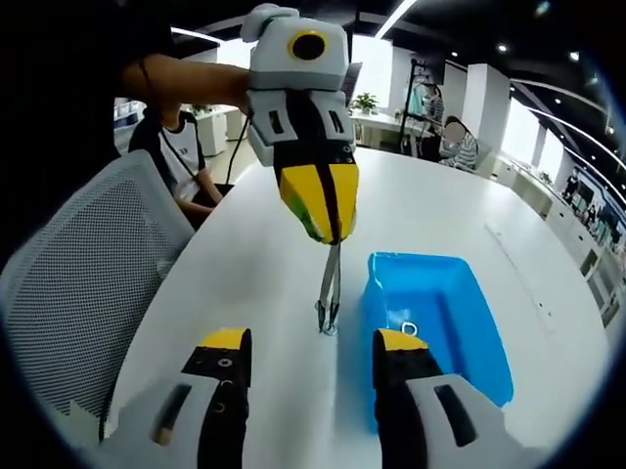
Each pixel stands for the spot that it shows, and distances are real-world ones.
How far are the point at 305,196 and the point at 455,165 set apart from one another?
2.23 metres

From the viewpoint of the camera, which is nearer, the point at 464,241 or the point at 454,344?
the point at 454,344

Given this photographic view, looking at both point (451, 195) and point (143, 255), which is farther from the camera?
point (451, 195)

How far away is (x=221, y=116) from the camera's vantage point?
9.196ft

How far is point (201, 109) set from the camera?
270.2cm

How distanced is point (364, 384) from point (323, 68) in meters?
0.26

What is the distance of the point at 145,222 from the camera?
0.21 m

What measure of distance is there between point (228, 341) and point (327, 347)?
0.353 feet

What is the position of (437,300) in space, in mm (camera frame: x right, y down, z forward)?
(146, 72, 205)

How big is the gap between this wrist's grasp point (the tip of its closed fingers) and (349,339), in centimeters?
6.6

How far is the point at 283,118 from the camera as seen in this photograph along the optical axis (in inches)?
4.95

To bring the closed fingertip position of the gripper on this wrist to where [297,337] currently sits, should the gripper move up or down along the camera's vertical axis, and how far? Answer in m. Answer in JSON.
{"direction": "down", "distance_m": 0.029}

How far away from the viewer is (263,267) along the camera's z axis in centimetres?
24.0

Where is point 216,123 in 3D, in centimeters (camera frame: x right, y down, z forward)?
(-157.9, -188.2, 271.6)

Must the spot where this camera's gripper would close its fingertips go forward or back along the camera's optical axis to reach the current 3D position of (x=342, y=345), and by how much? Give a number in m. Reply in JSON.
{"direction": "forward", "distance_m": 0.045}

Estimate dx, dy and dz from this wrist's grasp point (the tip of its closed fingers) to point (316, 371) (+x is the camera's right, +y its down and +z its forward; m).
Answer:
(-0.002, 0.051, 0.024)

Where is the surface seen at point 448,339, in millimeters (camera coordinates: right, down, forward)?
(142, 106, 166)

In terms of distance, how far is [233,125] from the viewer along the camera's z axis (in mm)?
3368

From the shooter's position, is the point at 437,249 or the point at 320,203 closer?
the point at 320,203

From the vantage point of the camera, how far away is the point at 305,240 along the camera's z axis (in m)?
0.28

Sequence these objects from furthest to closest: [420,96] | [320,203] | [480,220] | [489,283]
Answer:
1. [420,96]
2. [480,220]
3. [489,283]
4. [320,203]

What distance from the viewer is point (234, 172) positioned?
7.696ft

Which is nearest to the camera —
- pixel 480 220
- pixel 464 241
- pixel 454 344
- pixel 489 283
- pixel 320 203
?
pixel 320 203

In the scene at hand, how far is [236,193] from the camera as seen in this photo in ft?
1.25

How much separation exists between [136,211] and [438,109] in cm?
264.9

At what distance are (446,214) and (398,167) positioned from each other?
26.4 centimetres

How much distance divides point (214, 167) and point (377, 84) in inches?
130.07
